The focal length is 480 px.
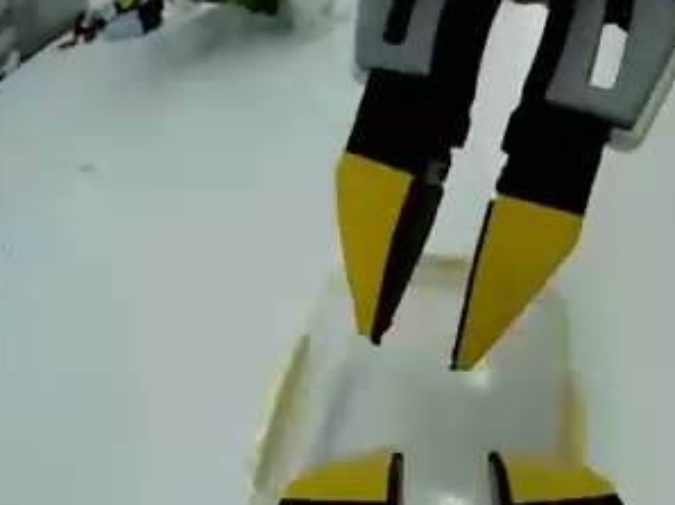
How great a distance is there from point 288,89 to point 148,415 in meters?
0.370

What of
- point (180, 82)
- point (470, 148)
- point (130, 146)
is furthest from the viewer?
point (180, 82)

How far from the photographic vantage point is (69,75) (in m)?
0.692

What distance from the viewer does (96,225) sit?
0.392m

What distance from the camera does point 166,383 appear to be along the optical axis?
0.900 ft

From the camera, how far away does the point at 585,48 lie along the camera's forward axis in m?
0.092

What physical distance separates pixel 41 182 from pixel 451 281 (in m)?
0.454

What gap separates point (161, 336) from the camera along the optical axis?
11.79 inches

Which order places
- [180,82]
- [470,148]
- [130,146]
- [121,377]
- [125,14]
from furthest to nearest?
1. [125,14]
2. [180,82]
3. [130,146]
4. [470,148]
5. [121,377]

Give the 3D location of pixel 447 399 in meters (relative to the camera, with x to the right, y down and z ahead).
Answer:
(0.056, 0.079, 0.242)

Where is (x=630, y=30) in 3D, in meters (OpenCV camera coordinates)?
(0.064, -0.051, 0.085)

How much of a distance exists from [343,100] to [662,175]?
1.031 feet

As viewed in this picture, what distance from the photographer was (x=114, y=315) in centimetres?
31.7

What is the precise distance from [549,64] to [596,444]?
0.198m

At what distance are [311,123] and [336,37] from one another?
0.222 meters

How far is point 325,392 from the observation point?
0.842ft

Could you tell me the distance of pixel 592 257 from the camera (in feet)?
0.950

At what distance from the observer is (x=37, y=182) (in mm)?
466

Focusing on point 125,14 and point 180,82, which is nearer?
point 180,82

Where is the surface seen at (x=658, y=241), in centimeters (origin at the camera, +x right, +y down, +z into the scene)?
(22.6, -0.6, 28.7)

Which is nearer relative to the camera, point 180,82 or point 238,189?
point 238,189

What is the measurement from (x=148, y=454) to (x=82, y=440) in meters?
0.052

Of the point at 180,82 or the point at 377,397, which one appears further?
the point at 180,82
